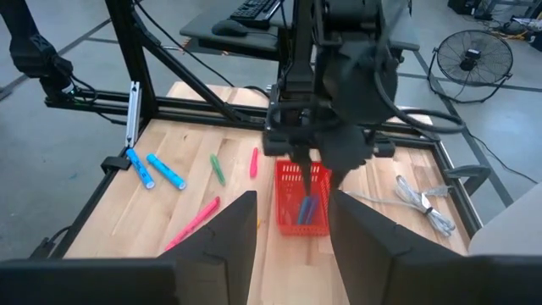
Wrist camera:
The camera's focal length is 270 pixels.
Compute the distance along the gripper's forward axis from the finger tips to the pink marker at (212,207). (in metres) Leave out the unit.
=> 0.37
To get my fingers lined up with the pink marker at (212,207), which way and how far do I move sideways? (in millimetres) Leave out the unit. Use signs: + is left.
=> +120
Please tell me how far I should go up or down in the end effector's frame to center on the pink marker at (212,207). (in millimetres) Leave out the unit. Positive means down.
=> +229
